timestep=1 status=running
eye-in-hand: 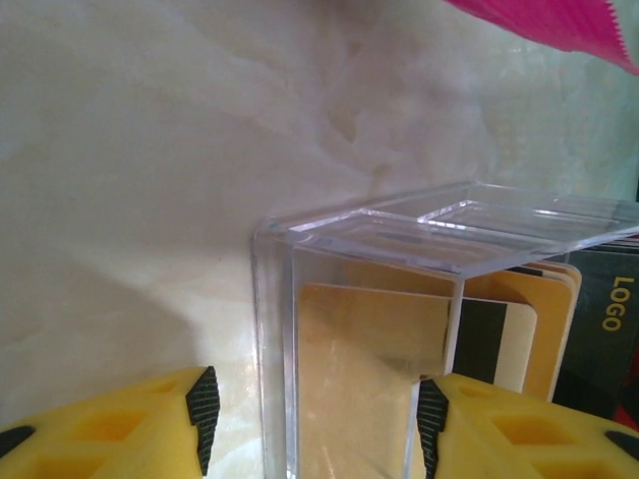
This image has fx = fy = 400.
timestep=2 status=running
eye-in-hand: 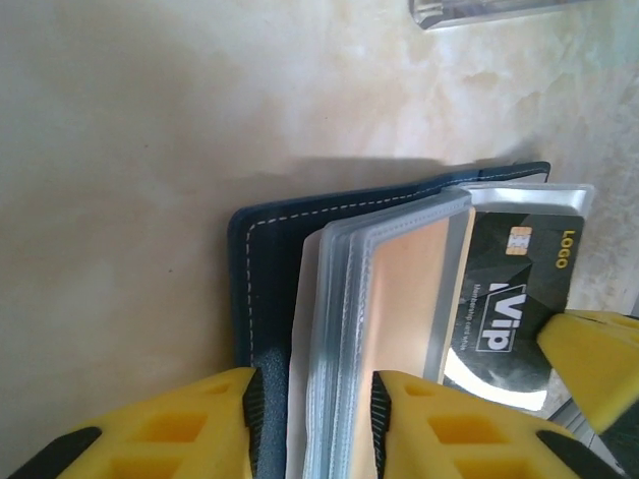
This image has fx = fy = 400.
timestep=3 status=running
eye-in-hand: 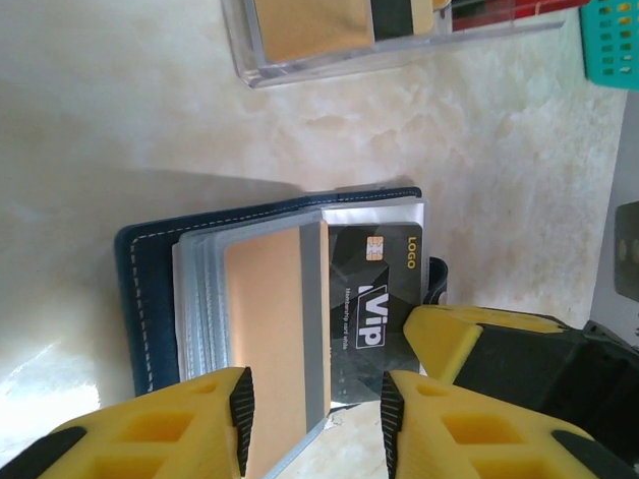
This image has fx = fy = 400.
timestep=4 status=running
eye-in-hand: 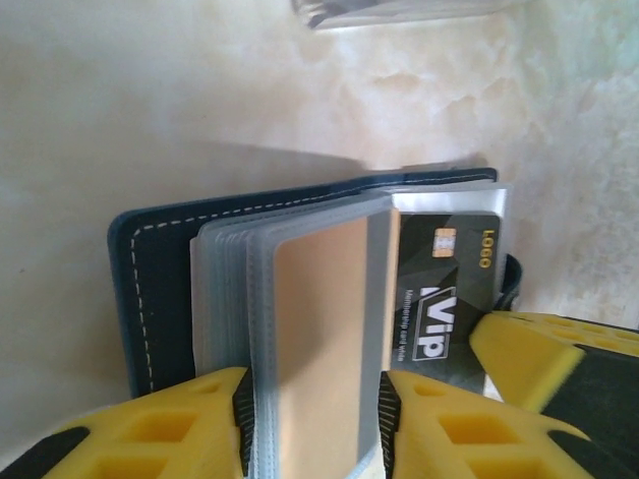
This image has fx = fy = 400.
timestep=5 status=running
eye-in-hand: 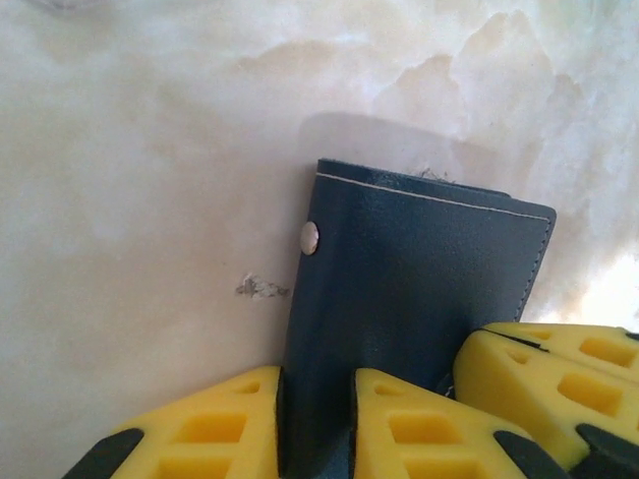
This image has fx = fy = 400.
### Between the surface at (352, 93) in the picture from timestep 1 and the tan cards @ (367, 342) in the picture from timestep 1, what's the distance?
0.064 metres

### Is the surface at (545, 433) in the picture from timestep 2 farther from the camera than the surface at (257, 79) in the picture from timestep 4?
no

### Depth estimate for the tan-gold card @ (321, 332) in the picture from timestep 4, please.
0.102 metres

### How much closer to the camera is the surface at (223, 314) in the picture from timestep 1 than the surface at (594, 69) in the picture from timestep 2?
0.095 metres

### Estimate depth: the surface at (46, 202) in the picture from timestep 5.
0.061 metres

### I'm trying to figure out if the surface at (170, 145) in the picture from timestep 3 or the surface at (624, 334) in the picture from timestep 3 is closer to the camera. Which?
the surface at (170, 145) in the picture from timestep 3

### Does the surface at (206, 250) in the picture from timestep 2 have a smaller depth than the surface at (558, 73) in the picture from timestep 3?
yes

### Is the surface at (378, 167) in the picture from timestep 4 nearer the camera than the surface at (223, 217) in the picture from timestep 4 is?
no

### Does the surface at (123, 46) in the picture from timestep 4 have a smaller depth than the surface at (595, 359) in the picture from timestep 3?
yes

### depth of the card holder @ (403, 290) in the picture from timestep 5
0.088 metres

